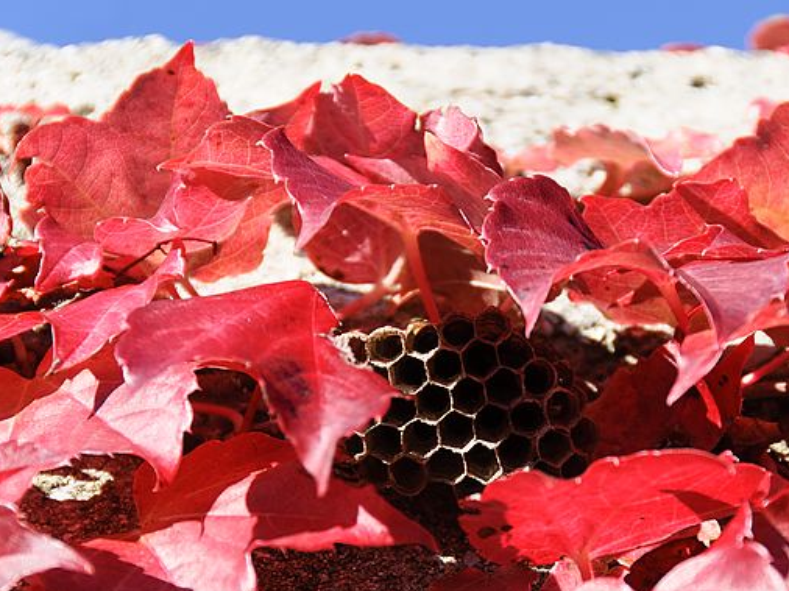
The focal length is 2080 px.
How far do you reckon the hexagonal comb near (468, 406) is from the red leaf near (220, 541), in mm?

roughly 78 millimeters

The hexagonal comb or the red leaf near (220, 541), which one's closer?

I'd say the red leaf.

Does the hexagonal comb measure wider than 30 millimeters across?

yes

